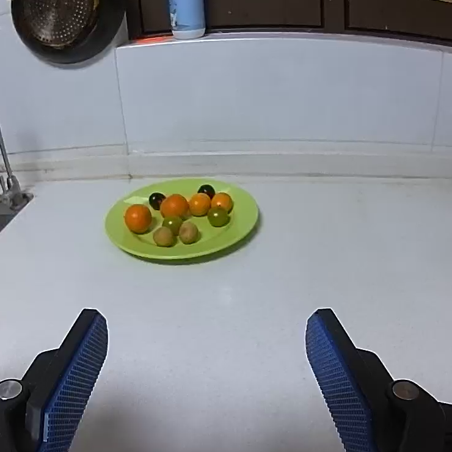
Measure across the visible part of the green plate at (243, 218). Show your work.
Physical span: about 21.7 cm
Edges: (105, 227), (258, 210)
Span in pixels = sqrt((258 - 105)^2 + (227 - 210)^2) = 154 px
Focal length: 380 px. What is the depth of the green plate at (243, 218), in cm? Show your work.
Depth = focal length * physical span / span in pixels = 380 * 21.7 / 154 = 53.5 cm
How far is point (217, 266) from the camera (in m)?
0.456
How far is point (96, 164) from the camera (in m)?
0.701
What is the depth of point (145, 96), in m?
0.638
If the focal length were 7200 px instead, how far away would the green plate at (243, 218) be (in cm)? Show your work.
Depth = focal length * physical span / span in pixels = 7200 * 21.7 / 154 = 1014.5 cm
